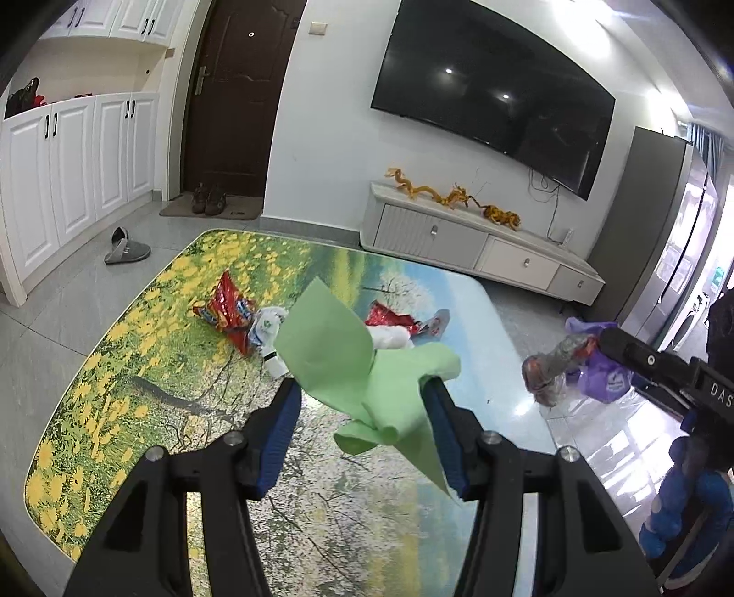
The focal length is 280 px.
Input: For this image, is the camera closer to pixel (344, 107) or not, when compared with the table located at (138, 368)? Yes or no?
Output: No
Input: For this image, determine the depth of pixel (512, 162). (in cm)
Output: Estimated at 138.2 cm.
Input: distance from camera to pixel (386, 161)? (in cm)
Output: Depth: 140.5 cm.
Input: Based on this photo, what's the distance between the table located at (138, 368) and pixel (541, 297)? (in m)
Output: I'd say 2.307 m.
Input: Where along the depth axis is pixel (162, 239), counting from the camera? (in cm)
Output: Close to 132.4 cm.
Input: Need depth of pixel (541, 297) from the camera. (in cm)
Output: Around 186.6 cm.
